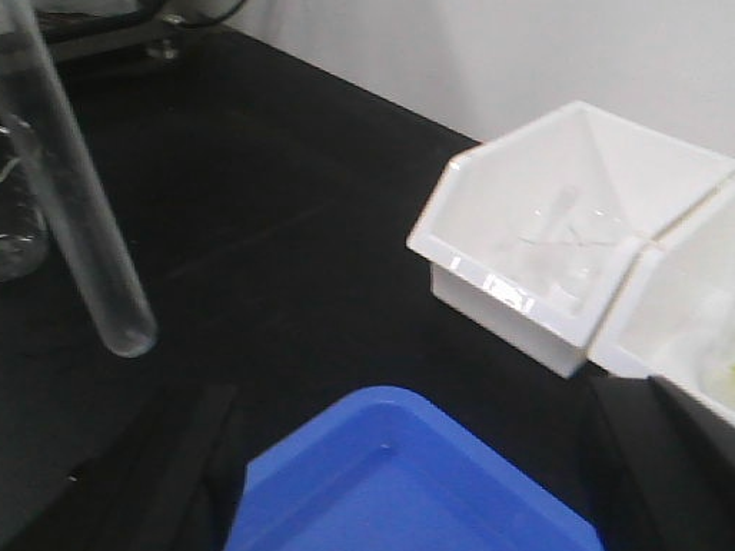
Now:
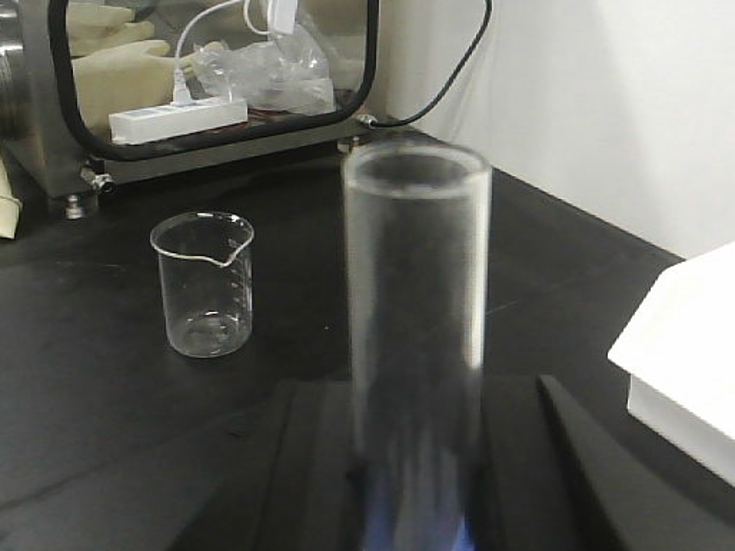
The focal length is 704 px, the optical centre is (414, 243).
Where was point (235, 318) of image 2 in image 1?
[28, 239]
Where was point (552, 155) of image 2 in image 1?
[372, 53]
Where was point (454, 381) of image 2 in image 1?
moved
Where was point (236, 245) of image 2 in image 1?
[9, 160]
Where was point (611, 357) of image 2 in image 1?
[410, 245]
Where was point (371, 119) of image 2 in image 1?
[178, 19]
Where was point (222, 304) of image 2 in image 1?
[10, 225]
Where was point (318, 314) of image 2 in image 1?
[125, 229]
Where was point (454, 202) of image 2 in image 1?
moved
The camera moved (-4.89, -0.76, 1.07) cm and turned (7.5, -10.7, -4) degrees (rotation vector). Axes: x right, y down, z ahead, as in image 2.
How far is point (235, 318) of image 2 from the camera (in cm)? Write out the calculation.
Match in image 1: (28, 239)
Lens distortion: small
Corrected for the turn = (28, 239) rotated by (-7.5, 10.7, 4) degrees = (181, 308)
Shift in x = 181 - 235 = -54 px
Pixels from centre = 181 - 414 = -233 px
Depth = (focal length * move right - pixels from centre * move ahead) / shift = (704 * (-4.89) - (-233) * 1.07) / (-54) = (-3442.56 - (-249.31)) / (-54) = -3193.25 / (-54) = 59.1 cm
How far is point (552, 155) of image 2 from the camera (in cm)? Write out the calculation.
Match in image 1: (372, 53)
Lens distortion: small
Corrected for the turn = (372, 53) rotated by (-7.5, 10.7, 4) degrees = (513, 150)
Shift in x = 513 - 552 = -39 px
Pixels from centre = 513 - 414 = 99 px
Depth = (focal length * move right - pixels from centre * move ahead) / shift = (704 * (-4.89) - 99 * 1.07) / (-39) = (-3442.56 - 105.93) / (-39) = -3548.49 / (-39) = 91.0 cm
